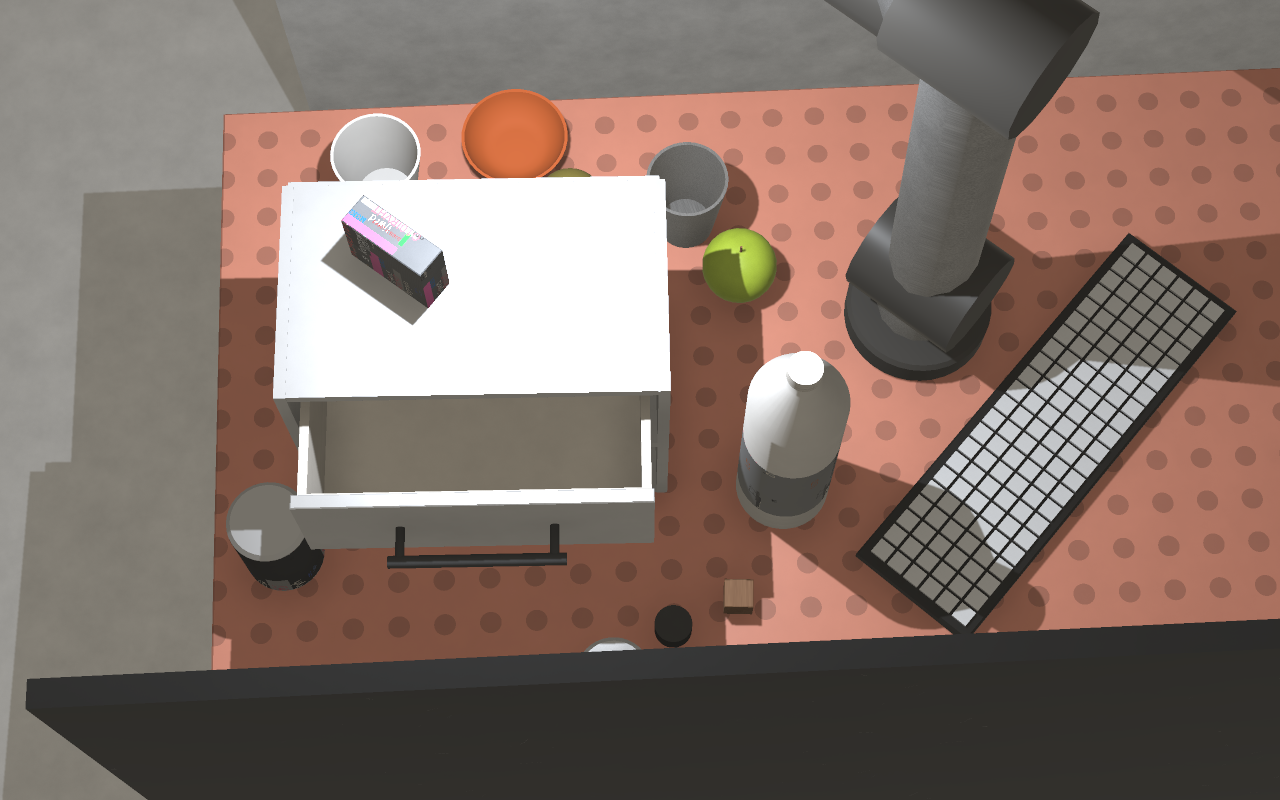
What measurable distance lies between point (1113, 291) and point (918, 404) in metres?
0.225

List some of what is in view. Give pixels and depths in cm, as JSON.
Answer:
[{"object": "box", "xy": [396, 251], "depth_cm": 170.5}, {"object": "bottle", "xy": [791, 439], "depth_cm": 175.8}]

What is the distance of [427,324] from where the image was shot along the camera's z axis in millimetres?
1758

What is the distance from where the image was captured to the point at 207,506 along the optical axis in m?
2.876

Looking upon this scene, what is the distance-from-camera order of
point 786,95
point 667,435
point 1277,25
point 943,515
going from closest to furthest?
point 667,435
point 943,515
point 786,95
point 1277,25

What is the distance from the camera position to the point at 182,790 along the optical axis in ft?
5.477

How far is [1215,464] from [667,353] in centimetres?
59.6

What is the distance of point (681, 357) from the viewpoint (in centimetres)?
204.4

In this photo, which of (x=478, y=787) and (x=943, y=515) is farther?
(x=943, y=515)

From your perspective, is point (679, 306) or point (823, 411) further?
point (679, 306)

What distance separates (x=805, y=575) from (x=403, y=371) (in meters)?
0.459

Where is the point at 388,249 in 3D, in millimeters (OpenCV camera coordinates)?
(-205, -123, 1705)

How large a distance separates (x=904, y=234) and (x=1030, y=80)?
38.8 cm

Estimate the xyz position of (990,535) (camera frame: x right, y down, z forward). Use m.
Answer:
(0.329, 0.127, 1.966)

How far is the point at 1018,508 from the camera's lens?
1.972 meters

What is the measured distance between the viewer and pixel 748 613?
195.2 cm

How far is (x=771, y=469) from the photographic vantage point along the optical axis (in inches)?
72.07

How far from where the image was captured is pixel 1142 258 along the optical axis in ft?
6.772
